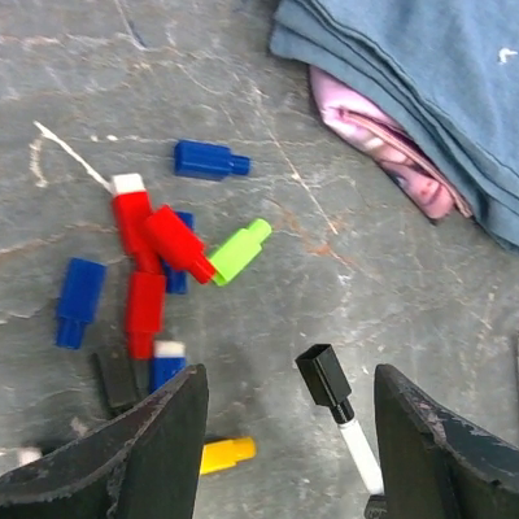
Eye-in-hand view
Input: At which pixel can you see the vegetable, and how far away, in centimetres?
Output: I can't spot any vegetable.
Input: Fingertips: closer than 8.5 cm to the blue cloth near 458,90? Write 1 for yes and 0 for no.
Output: 0
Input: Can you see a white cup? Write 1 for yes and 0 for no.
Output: 0
